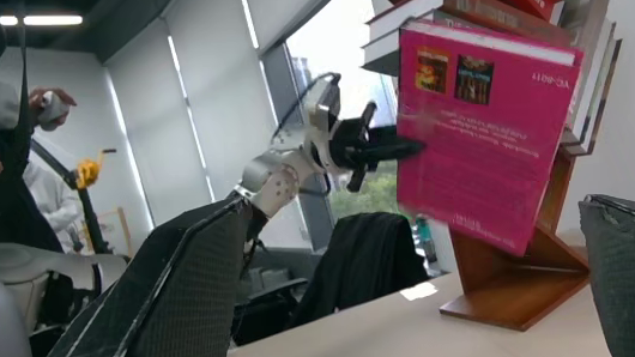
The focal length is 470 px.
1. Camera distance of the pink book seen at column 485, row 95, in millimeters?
Approximately 443 millimeters
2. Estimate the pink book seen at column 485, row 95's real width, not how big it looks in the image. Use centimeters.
Approximately 16.2 centimeters
